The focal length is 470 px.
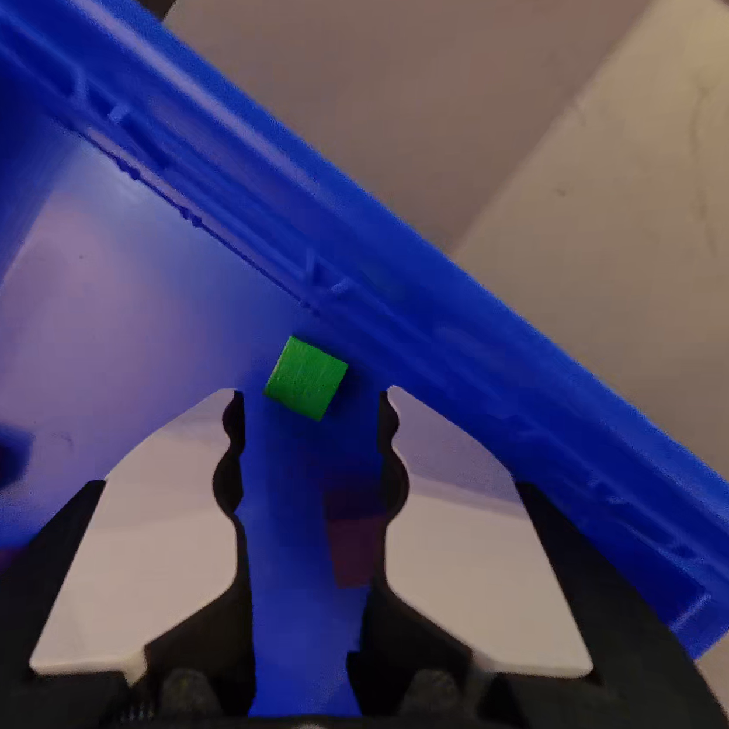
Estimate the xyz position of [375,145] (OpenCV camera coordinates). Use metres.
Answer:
(0.002, -0.067, 0.162)

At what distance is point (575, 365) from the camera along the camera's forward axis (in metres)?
0.069

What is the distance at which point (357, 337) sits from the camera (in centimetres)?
14.1

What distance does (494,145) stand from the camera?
0.166 meters

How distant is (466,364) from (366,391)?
8.0cm

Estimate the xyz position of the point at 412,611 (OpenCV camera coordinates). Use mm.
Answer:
(7, 36, 64)

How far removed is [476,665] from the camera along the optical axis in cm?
5.9

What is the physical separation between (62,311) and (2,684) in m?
0.132

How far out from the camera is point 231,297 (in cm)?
15.8

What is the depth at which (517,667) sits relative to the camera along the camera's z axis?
5.9 centimetres

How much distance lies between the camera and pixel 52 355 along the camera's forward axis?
0.504ft

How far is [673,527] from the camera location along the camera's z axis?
0.317ft

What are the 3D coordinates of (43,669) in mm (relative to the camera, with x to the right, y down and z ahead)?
(-41, 39, 51)

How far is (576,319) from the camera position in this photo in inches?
6.90
